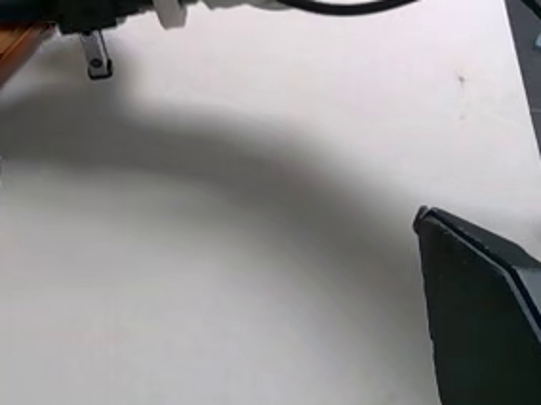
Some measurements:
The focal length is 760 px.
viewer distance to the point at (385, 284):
12 inches.
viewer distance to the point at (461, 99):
17 inches.
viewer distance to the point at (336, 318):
12 inches.
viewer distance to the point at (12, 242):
12 inches.
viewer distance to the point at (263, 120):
15 inches.
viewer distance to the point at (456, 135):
16 inches.
